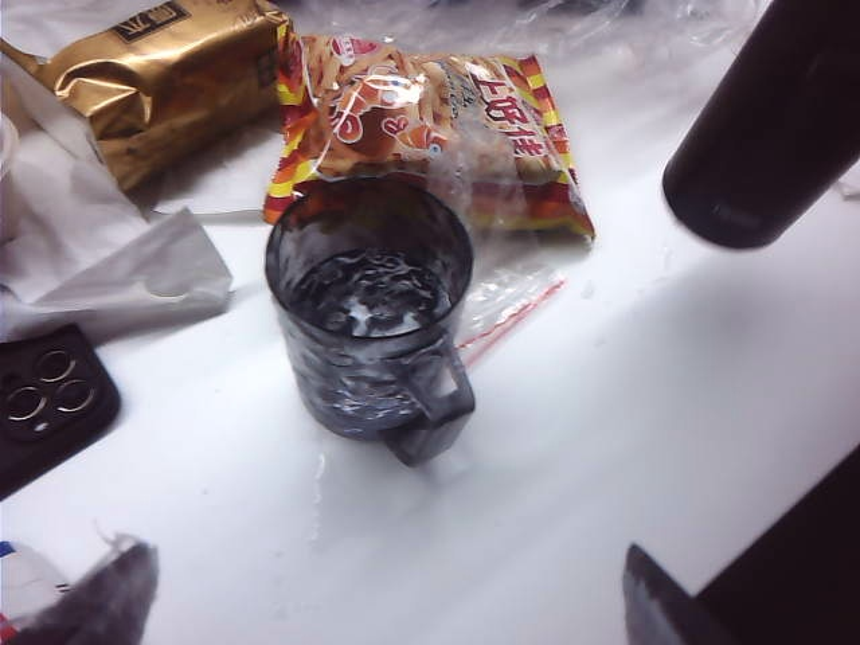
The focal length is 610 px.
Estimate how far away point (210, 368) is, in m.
0.297
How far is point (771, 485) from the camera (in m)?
0.293
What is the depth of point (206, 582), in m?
0.247
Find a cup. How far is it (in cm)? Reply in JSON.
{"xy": [368, 255], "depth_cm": 27.3}
